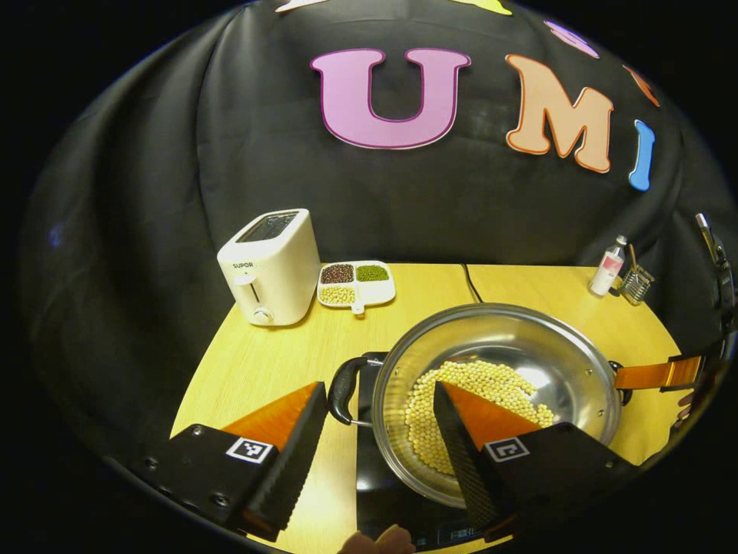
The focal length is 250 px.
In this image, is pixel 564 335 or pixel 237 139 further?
pixel 237 139

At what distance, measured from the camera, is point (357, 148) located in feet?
1.38

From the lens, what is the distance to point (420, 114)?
36.6 cm

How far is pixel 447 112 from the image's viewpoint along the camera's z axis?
0.35m

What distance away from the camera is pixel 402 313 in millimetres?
433

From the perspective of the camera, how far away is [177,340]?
0.45 meters

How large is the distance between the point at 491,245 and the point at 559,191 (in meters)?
0.24

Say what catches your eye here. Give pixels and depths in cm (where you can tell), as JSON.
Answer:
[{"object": "black induction cooktop", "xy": [379, 485]}, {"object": "pot", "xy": [494, 385], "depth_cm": 24.5}, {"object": "white toaster", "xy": [268, 265], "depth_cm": 31.5}]

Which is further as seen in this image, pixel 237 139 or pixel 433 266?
pixel 433 266

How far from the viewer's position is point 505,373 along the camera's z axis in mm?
255

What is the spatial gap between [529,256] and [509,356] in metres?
0.43

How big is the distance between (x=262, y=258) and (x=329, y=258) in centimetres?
28.2

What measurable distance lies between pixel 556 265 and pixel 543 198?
0.26 m

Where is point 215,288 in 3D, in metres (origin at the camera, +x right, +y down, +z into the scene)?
(-0.395, 0.033, 0.545)

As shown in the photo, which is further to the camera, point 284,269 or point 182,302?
point 182,302

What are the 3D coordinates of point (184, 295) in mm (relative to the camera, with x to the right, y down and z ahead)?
(-436, 48, 462)

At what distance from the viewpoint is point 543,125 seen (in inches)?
12.69

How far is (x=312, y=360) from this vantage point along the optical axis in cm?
34.0
